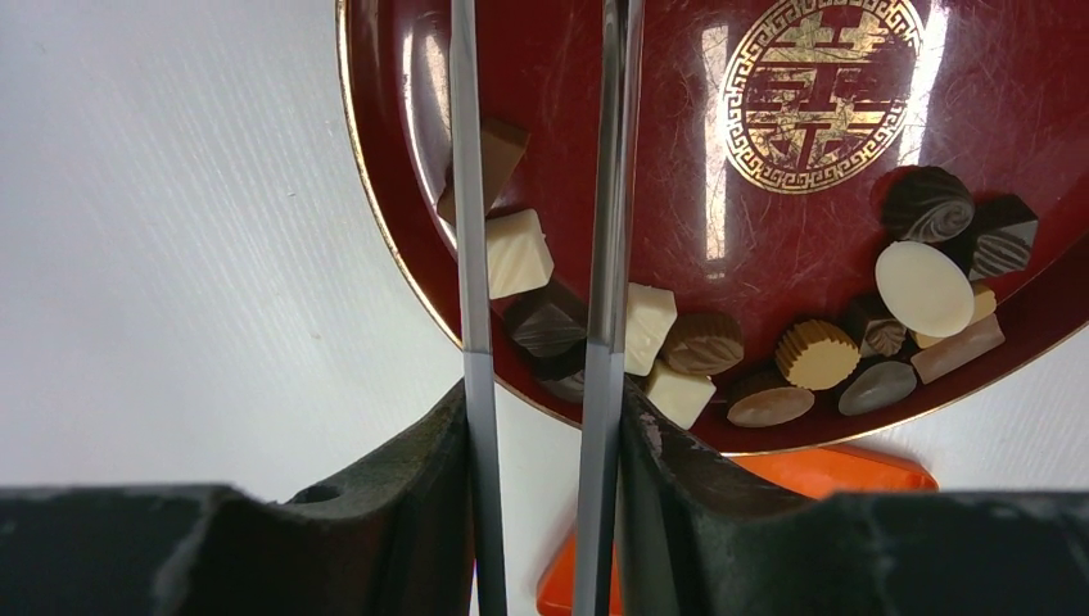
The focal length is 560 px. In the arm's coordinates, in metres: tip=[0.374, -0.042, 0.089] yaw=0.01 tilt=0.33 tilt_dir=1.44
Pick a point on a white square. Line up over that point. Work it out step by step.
White square: at (519, 257)
Going straight down, the gripper lands at: (538, 274)
Gap right in the picture ≈ -0.006 m
Gap up in the picture ≈ 0.007 m
Picture right, in the arm's axes = (cos(yaw), sin(yaw)) = (cos(0.01), sin(0.01)) = (1.000, 0.010)
Picture up, in the arm's axes = (-sin(yaw), cos(yaw)) = (-0.010, 1.000)
Move = gap right × picture right + gap up × picture up = -0.006 × (1.000, 0.010) + 0.007 × (-0.010, 1.000) = (-0.006, 0.007) m
Target = tip + move = (0.374, -0.042) + (-0.006, 0.007) = (0.368, -0.035) m
Distance to move = √((-0.006)² + 0.007²) = 0.009 m
Lined up to begin with (within 0.02 m)? 0.009 < 0.02, so yes
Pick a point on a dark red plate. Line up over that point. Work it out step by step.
Dark red plate: at (807, 95)
Going straight down, the gripper lands at: (538, 274)
Gap right in the picture ≈ 0.092 m
Gap up in the picture ≈ 0.058 m
Picture right, in the arm's axes = (cos(yaw), sin(yaw)) = (cos(0.01), sin(0.01)) = (1.000, 0.010)
Picture up, in the arm's axes = (-sin(yaw), cos(yaw)) = (-0.010, 1.000)
Move = gap right × picture right + gap up × picture up = 0.092 × (1.000, 0.010) + 0.058 × (-0.010, 1.000) = (0.091, 0.059) m
Target = tip + move = (0.374, -0.042) + (0.091, 0.059) = (0.465, 0.017) m
Distance to move = √(0.091² + 0.059²) = 0.108 m
Lined up to begin with (within 0.02 m)? 0.108 ≥ 0.02, so no
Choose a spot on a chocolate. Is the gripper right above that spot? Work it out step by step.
Chocolate: at (927, 208)
Going straight down, the gripper lands at: (538, 274)
Gap right in the picture ≈ 0.139 m
Gap up in the picture ≈ 0.022 m
Picture right, in the arm's axes = (cos(yaw), sin(yaw)) = (cos(0.01), sin(0.01)) = (1.000, 0.010)
Picture up, in the arm's axes = (-sin(yaw), cos(yaw)) = (-0.010, 1.000)
Move = gap right × picture right + gap up × picture up = 0.139 × (1.000, 0.010) + 0.022 × (-0.010, 1.000) = (0.139, 0.023) m
Target = tip + move = (0.374, -0.042) + (0.139, 0.023) = (0.513, -0.019) m
Distance to move = √(0.139² + 0.023²) = 0.141 m
Lined up (within 0.02 m)? 0.141 ≥ 0.02, so no
